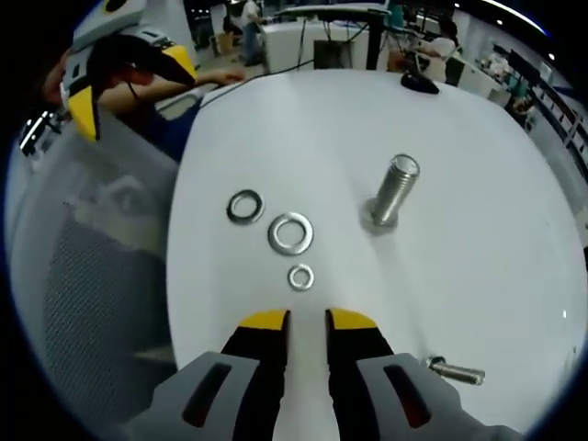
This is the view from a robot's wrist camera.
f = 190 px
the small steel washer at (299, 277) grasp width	1.9 cm.
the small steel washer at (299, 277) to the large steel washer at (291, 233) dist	3.6 cm.
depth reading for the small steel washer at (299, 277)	13.8 cm.
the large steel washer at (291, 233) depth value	15.5 cm.
